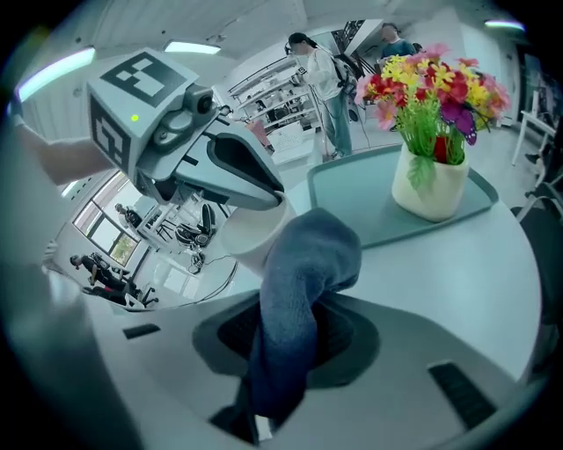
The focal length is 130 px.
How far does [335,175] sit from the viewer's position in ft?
0.904

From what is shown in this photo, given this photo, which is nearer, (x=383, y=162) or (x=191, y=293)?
(x=383, y=162)

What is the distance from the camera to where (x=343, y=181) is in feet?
0.820

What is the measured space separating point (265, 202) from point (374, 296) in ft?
0.486

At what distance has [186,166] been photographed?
8.3cm

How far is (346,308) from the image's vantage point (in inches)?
2.61

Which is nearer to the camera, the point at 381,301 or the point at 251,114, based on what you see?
the point at 381,301

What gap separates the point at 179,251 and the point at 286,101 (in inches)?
145.23

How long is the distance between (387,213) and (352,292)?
0.398 ft

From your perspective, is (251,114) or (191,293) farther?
(251,114)

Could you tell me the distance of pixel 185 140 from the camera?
0.274ft

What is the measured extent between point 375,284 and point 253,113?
4120 mm

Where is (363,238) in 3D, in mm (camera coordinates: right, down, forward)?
(101, 19, 158)

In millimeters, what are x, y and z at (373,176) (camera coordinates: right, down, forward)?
(171, -93, 224)

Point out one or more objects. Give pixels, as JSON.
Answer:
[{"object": "mug", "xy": [250, 233]}, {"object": "cloth", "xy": [303, 258]}]

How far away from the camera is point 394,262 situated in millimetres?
124

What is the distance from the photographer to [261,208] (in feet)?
0.420

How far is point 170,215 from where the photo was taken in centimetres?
226.1
